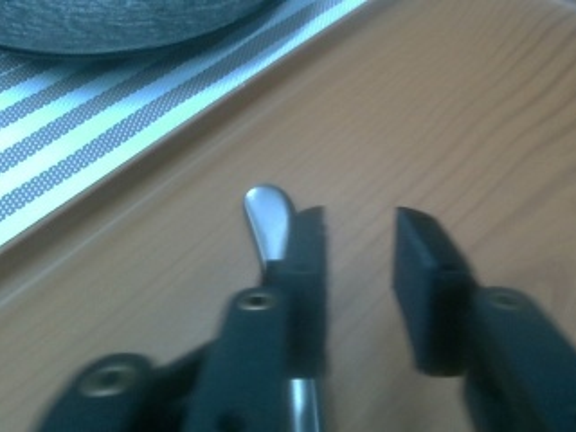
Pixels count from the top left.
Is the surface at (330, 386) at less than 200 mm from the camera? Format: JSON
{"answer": true}
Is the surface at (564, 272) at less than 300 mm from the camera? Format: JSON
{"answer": true}
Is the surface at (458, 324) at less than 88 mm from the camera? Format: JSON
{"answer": true}
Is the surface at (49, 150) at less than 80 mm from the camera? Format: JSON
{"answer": false}
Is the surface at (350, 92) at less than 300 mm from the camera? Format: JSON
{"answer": true}
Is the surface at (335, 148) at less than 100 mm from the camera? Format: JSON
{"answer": false}
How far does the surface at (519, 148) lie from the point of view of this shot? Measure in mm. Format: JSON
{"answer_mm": 162}
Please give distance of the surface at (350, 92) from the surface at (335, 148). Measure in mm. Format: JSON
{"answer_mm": 34}
